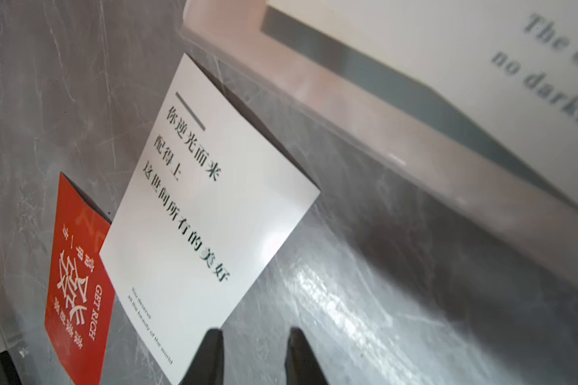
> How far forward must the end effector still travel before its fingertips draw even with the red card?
11.3 centimetres
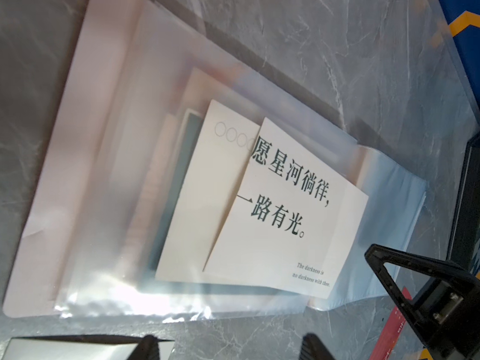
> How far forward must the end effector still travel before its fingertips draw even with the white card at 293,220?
11.2 centimetres
